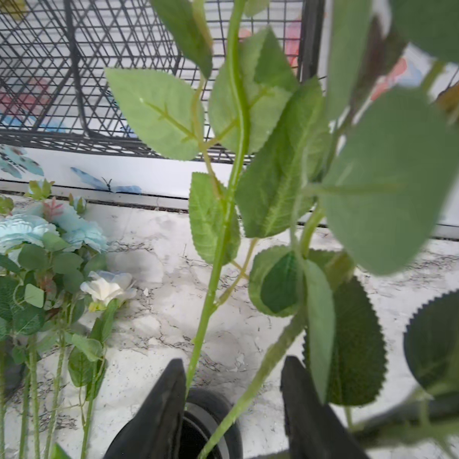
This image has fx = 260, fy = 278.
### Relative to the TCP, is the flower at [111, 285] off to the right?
No

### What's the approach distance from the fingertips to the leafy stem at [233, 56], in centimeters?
About 4.2 centimeters, forward only.

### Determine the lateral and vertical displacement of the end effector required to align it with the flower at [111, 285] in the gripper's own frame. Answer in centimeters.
Aligning the claw with the flower at [111, 285] in the gripper's own frame takes 17.1 centimeters to the left and 15.0 centimeters down.

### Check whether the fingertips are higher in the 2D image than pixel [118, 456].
Yes.

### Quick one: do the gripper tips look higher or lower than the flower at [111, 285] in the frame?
In the frame, the gripper tips appear lower than the flower at [111, 285].

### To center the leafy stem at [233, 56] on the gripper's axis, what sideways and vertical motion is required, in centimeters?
You'd move 0.1 centimeters to the right and 9.8 centimeters up.

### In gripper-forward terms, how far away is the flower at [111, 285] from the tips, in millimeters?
Around 237 millimeters to go.

